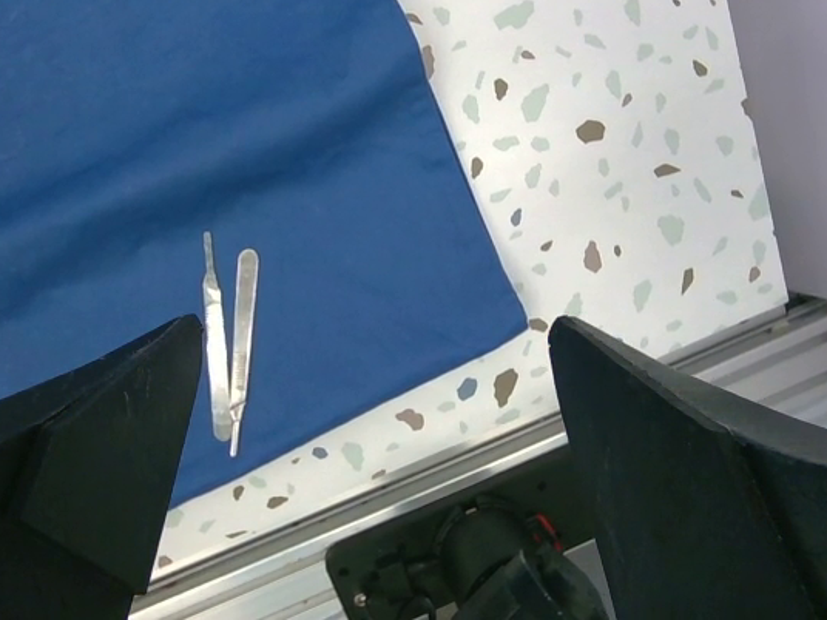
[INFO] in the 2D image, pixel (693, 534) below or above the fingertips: below
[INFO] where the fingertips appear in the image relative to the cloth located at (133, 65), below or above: below
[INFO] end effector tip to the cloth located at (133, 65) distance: 245mm
